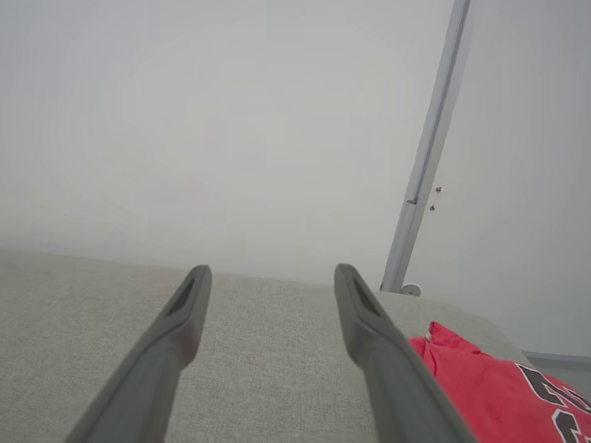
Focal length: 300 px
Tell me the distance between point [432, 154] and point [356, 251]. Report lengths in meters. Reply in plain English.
The 3D distance between point [432, 154] and point [356, 251] comes to 0.226 meters.
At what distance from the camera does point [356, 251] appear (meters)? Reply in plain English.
The distance from the camera to point [356, 251] is 0.626 meters.
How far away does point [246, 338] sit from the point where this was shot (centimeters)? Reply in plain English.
Point [246, 338] appears at a camera distance of 32.2 centimeters.
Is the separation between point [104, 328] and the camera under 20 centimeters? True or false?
false
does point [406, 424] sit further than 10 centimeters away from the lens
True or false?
false
